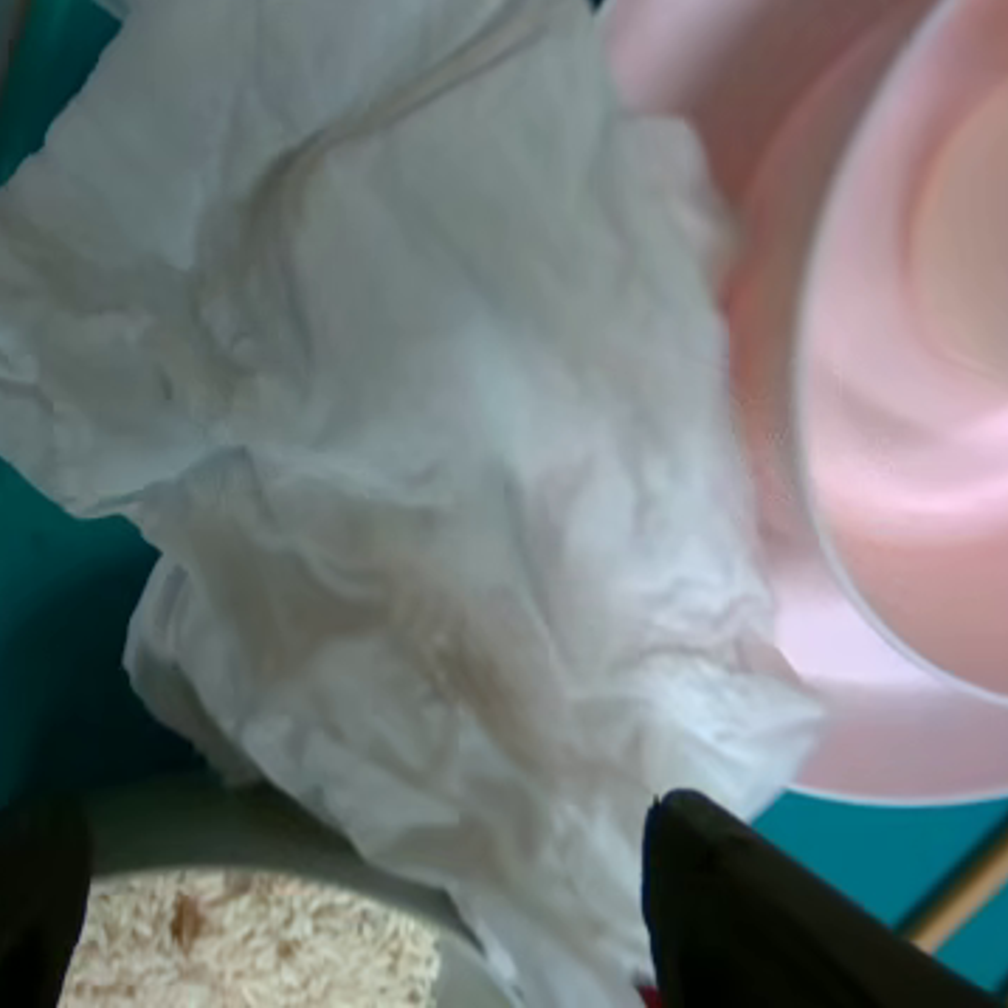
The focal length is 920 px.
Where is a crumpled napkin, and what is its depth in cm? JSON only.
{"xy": [370, 418], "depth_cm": 12.3}
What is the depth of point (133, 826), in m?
0.15
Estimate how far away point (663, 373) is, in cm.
12.7
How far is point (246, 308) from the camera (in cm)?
12.3
